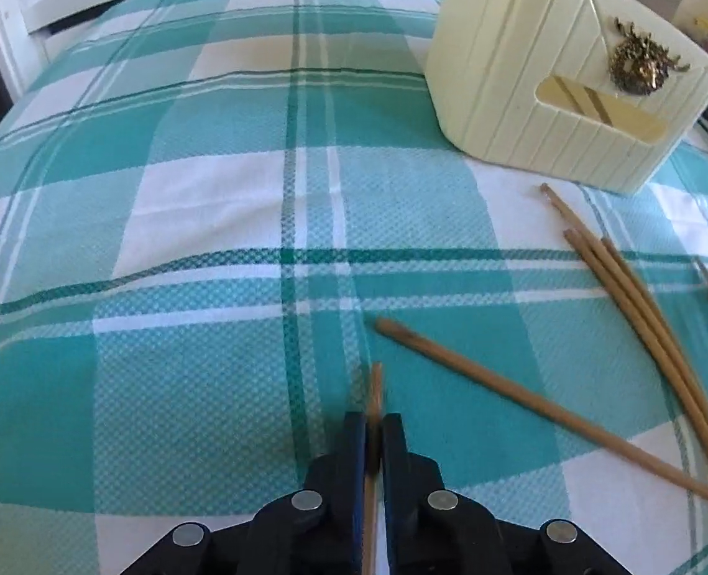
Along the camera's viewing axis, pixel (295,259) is 156 mm out.
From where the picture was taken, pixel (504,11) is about 134 mm away.
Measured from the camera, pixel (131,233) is 157 mm away.
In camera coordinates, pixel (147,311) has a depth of 138 mm.
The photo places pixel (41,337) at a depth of 126 mm.
